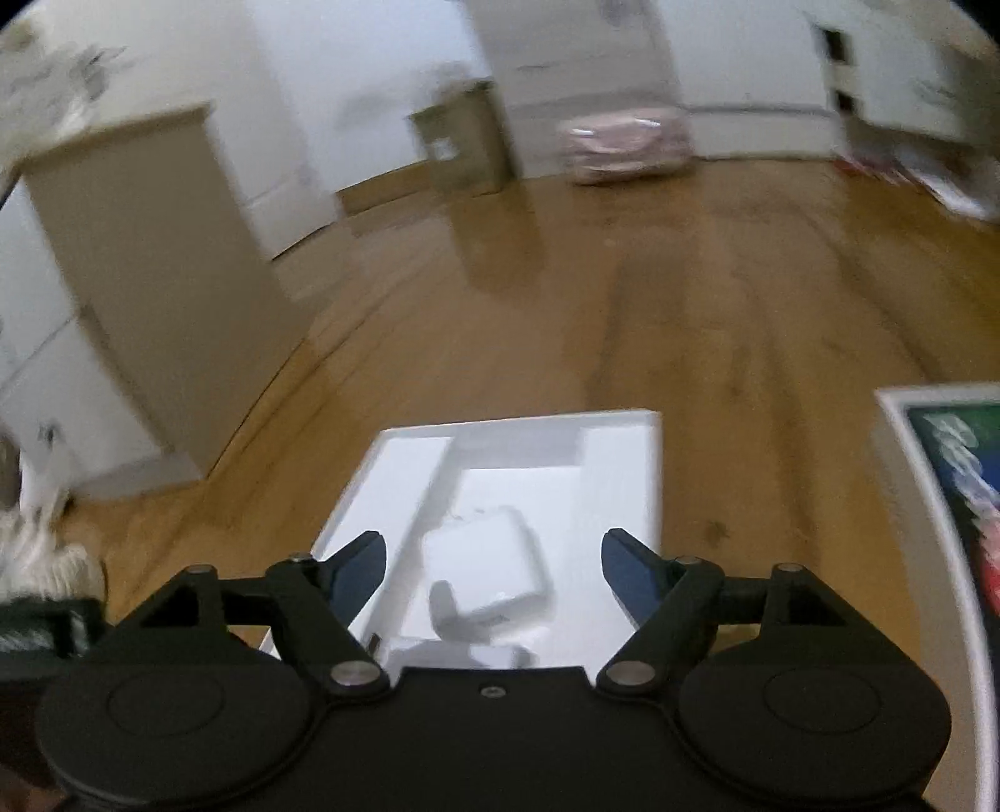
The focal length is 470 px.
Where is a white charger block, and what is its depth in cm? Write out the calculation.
Location: (484, 568)
Edges: (430, 591), (541, 561)
Span in pixels = √((541 − 430)² + (591 − 561)²) = 115 px
Real span ≈ 5.1 cm
Distance = focal length × real span / span in pixels = 470 × 5.1 / 115 = 20.8 cm
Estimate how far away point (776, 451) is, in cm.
23.2
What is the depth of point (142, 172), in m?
0.312
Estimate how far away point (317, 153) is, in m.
1.455
